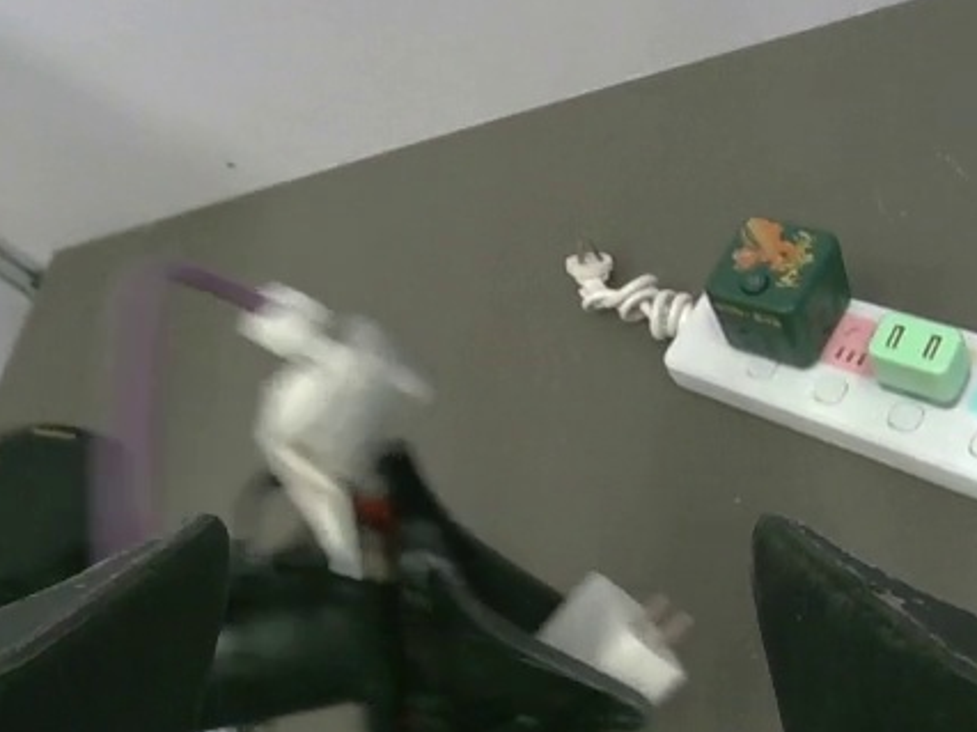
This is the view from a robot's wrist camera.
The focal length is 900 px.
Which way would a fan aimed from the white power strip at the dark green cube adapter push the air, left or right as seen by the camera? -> Left
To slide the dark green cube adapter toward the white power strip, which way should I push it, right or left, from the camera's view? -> Right
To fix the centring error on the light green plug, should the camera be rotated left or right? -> Right
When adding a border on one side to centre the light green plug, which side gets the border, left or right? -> Right
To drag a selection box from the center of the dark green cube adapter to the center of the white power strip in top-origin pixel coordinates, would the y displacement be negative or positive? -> Positive
